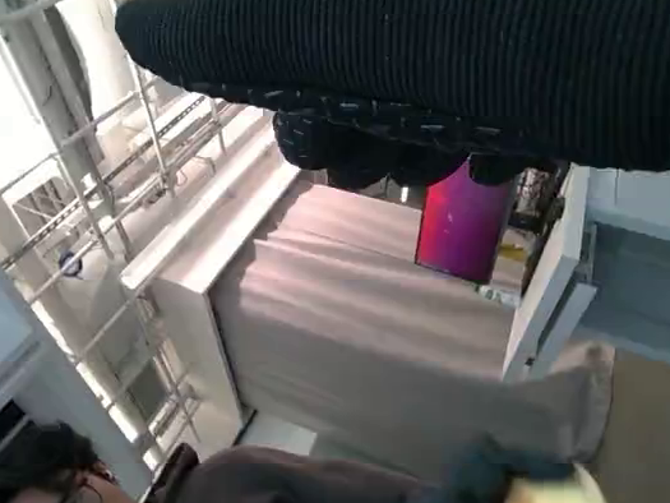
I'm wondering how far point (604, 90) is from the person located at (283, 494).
0.703 meters

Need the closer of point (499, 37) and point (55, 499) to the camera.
point (499, 37)

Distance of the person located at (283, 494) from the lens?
0.670 meters

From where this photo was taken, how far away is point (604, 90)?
0.058 meters

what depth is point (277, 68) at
0.075 meters

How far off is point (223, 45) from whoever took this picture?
0.077 meters

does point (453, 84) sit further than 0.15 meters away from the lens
nope

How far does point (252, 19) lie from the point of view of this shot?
0.073 meters

